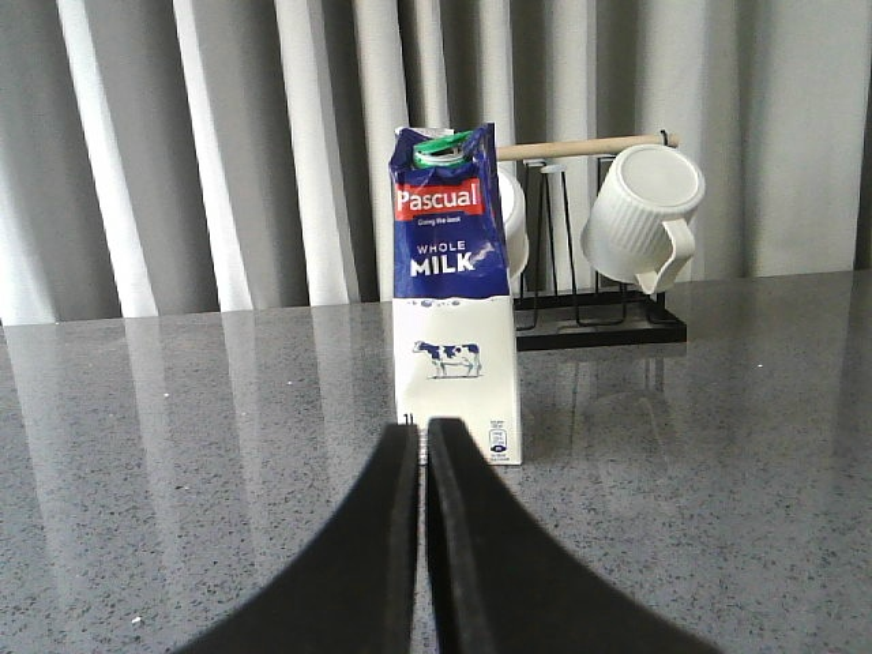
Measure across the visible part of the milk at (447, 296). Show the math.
Physical span ≈ 6.5 cm
Opposite edges: (393, 300), (508, 293)
Span in pixels = √((508 - 393)² + (300 - 293)²) = 115 px
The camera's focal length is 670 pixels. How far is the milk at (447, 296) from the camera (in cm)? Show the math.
Distance = focal length × physical span / span in pixels = 670 × 6.5 / 115 = 37.9 cm
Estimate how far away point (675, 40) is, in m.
0.709
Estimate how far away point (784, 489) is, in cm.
36.9
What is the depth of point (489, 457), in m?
0.405
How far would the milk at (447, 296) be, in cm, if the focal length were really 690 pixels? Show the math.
Distance = focal length × physical span / span in pixels = 690 × 6.5 / 115 = 39.0 cm
